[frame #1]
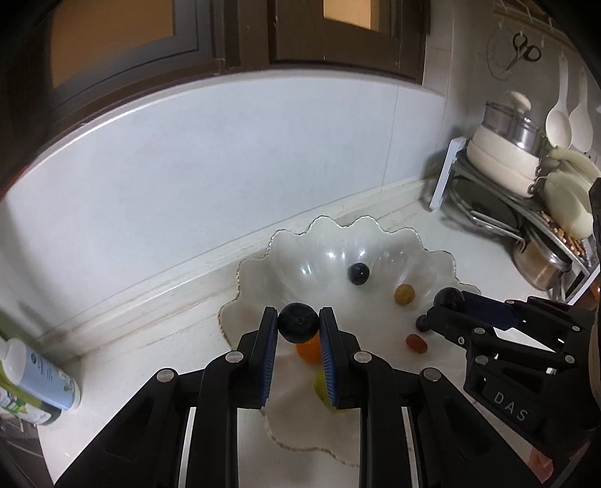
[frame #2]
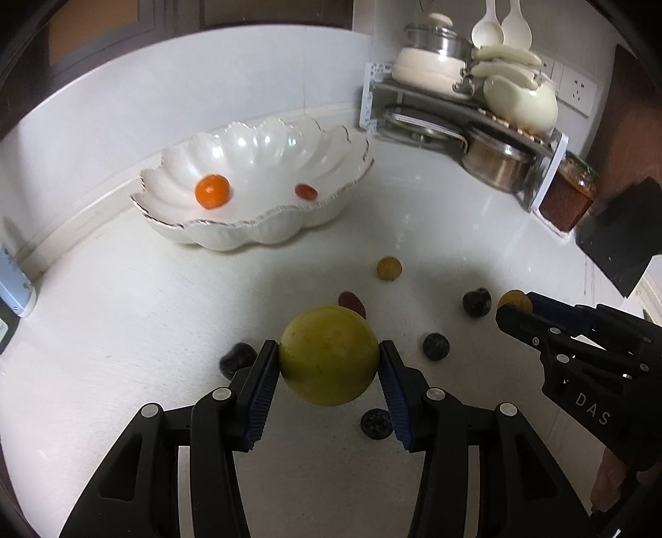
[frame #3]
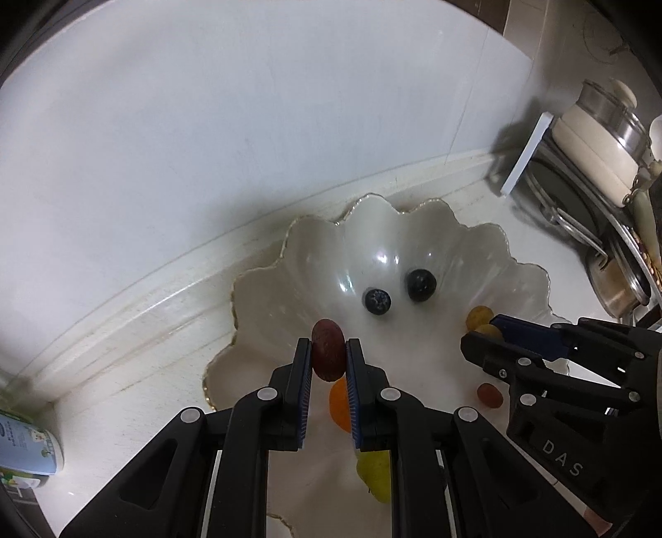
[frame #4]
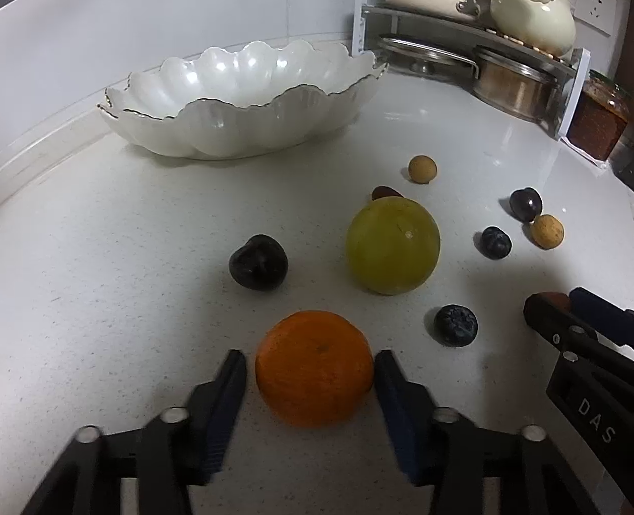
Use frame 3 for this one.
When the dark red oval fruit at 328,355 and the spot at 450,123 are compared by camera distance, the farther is the spot at 450,123.
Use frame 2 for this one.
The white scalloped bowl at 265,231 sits 20 cm from the camera.
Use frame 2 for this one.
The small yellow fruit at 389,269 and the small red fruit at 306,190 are 14 cm apart.
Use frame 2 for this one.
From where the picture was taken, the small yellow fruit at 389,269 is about 22 cm away.
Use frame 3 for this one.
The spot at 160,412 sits 16 cm from the camera.
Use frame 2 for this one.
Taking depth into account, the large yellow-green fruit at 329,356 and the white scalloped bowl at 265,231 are 14 cm apart.
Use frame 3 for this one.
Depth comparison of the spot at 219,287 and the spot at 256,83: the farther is the spot at 219,287.
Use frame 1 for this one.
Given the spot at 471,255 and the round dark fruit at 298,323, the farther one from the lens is the spot at 471,255.
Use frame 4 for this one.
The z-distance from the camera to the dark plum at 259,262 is 15 cm.
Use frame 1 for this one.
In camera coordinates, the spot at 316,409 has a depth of 18 cm.
